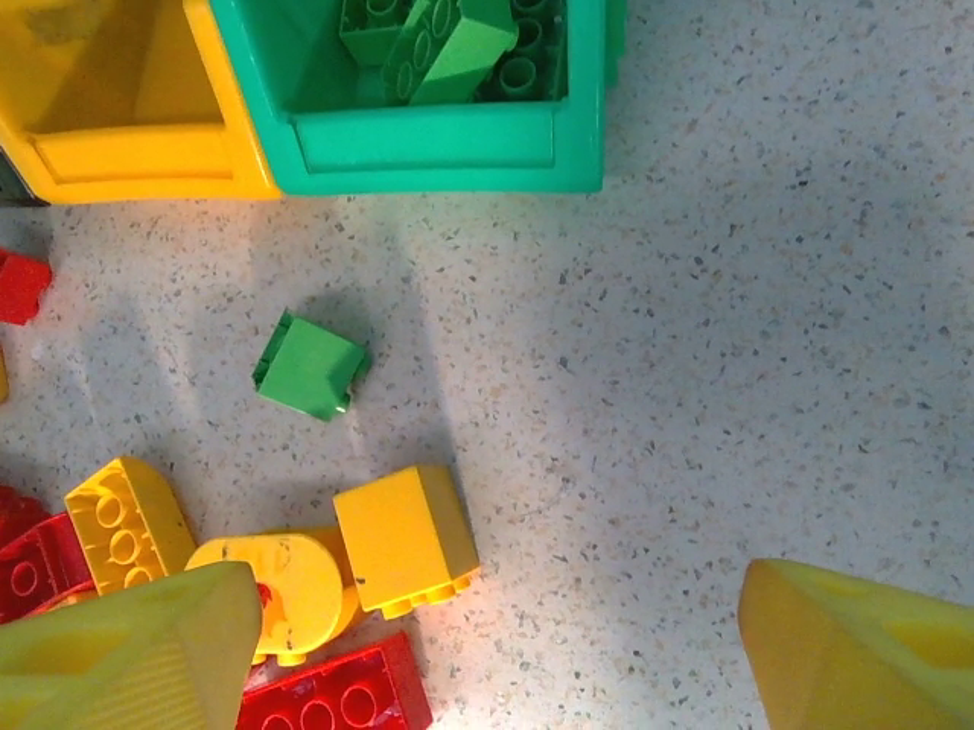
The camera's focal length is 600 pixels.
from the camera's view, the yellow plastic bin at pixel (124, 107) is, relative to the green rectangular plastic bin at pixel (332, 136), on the left.
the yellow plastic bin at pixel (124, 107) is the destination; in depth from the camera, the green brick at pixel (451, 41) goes farther
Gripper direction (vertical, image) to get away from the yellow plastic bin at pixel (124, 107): down.
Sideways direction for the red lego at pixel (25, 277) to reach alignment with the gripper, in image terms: right.
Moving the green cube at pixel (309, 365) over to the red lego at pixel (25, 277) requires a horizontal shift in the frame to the left.
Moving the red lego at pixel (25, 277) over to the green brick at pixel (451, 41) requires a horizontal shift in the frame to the right.
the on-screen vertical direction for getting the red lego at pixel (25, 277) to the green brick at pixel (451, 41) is up
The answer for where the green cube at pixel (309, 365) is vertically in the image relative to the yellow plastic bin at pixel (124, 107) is down.
